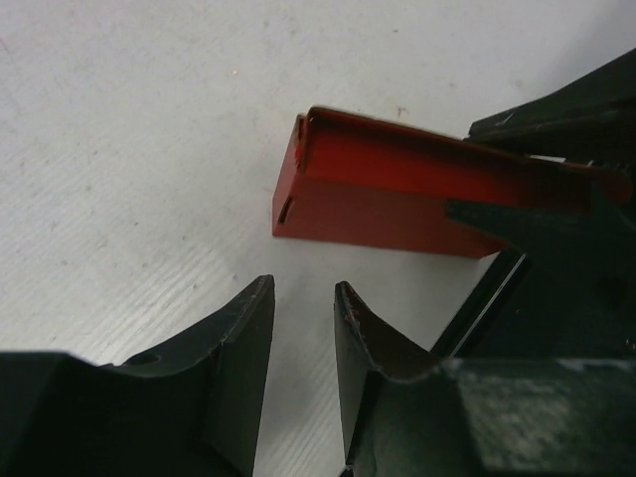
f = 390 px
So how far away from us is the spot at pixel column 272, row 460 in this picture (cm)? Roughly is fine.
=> 19
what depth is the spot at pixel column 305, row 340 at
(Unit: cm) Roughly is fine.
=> 21
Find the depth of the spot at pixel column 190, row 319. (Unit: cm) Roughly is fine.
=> 20
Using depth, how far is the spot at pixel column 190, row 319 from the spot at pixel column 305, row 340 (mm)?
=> 60
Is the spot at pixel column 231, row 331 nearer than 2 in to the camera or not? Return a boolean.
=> False
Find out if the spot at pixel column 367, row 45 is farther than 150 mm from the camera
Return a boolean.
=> True
